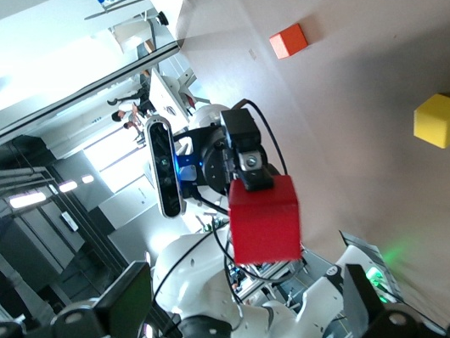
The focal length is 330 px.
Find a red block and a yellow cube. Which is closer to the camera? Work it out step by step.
Red block: pixel (264, 216), depth ~ 33.4 cm
Yellow cube: pixel (441, 116), depth ~ 41.9 cm
Comparison: 33.4 < 41.9
Closer: red block
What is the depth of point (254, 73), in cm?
93.6
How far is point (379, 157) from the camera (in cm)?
66.1
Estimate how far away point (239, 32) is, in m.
0.864
